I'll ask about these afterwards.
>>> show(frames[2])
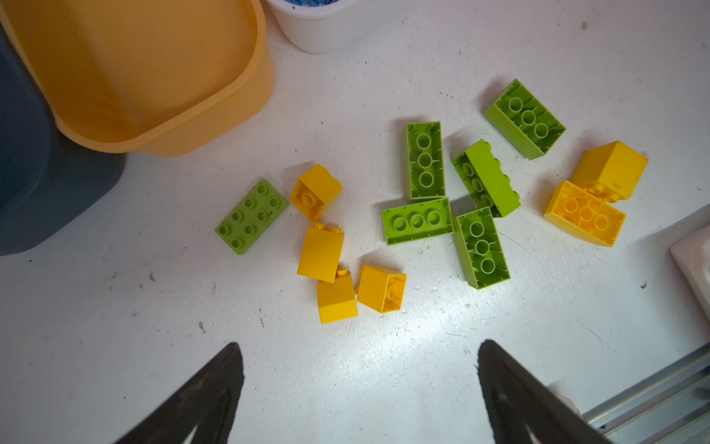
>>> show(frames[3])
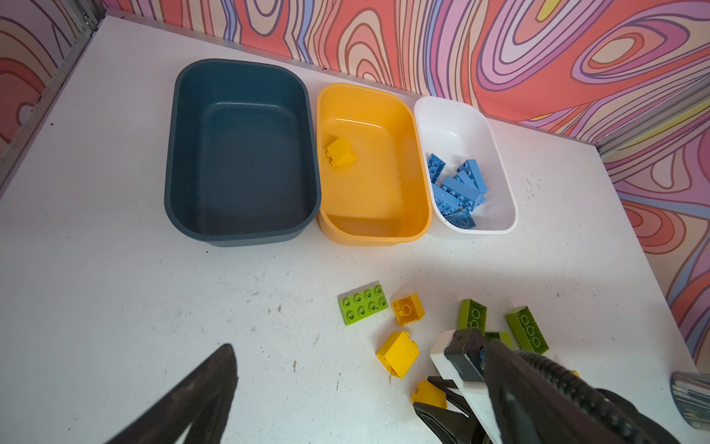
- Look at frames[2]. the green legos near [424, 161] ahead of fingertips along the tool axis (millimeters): 163
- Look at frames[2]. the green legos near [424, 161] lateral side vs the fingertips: right
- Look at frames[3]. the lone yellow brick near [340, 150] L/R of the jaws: left
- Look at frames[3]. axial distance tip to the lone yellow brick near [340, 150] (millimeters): 332
